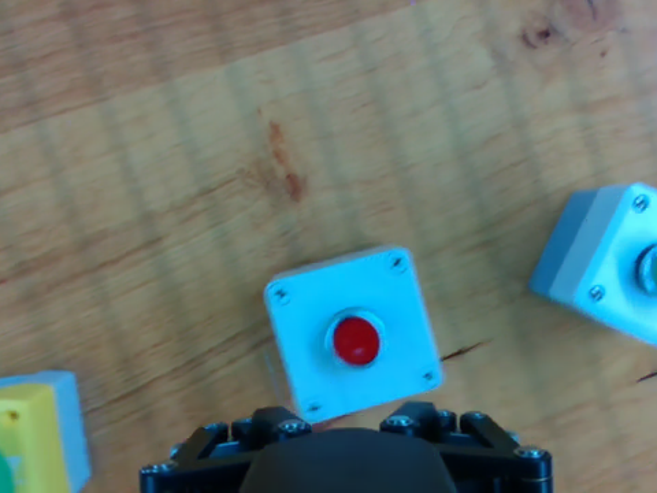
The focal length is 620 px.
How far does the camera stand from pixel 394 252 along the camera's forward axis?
307mm

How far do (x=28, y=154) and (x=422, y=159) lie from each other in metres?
0.240

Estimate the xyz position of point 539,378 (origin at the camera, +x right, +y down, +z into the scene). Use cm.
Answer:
(13.8, 8.6, 39.7)

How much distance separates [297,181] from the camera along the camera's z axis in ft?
1.271

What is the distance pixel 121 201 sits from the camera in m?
0.384

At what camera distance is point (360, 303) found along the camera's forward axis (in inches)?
12.08

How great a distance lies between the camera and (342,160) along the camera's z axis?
388 mm

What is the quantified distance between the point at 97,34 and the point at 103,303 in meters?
0.162

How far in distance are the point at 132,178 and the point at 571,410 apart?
12.44 inches

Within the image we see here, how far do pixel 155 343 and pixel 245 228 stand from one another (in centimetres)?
9.1

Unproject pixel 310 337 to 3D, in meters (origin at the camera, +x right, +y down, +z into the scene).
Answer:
(-0.009, 0.045, 0.307)

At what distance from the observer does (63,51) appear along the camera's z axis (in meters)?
0.380

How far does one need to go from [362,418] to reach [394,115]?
19.4 centimetres

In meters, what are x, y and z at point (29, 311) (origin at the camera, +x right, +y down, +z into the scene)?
(-0.182, 0.040, 0.385)

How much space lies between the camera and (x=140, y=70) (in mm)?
382

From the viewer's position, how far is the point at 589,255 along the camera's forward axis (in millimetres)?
328

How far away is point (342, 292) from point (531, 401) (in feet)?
0.569

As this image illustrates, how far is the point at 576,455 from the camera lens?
40.0cm
